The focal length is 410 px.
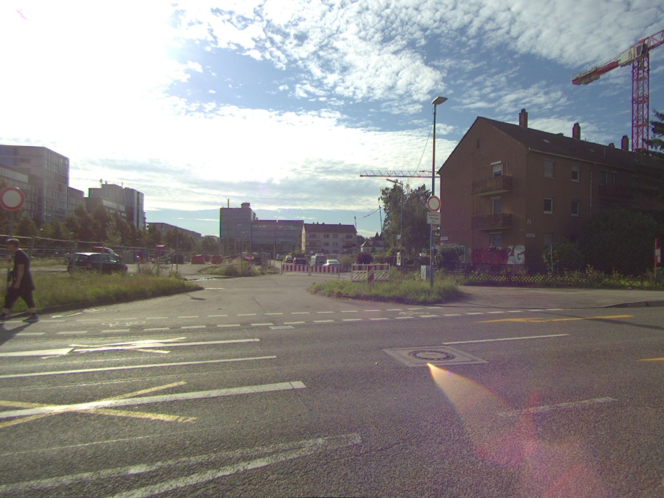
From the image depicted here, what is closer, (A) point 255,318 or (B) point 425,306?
(A) point 255,318

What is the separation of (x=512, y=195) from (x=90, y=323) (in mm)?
30742

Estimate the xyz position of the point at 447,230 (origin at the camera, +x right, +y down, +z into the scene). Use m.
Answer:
(10.77, -1.61, 38.08)

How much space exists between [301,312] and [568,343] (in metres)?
6.26

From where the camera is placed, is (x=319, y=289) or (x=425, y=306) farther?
(x=319, y=289)

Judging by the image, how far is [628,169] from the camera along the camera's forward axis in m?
37.8

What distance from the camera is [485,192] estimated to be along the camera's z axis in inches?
1348

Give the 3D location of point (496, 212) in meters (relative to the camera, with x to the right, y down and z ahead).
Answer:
(12.80, -2.70, 31.88)

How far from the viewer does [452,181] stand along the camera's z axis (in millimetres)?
37716

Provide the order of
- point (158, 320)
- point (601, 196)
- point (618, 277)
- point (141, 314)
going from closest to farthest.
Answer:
point (158, 320) → point (141, 314) → point (618, 277) → point (601, 196)

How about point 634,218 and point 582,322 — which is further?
point 634,218

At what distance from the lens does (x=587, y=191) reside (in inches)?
1370

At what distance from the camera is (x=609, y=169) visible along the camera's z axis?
36450 mm

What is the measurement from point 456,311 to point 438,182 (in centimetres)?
2997

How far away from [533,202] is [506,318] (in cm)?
2517

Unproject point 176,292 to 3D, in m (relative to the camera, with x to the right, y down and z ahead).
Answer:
(-6.40, 1.74, 16.78)

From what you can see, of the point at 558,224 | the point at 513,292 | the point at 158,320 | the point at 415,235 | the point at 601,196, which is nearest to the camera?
the point at 158,320

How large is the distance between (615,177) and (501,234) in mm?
13878

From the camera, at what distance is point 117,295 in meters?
13.8

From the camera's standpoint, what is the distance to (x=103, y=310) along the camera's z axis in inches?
429

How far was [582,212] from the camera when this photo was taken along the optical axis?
34.7 meters

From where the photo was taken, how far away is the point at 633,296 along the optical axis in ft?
45.2

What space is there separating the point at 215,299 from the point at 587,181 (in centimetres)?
3388
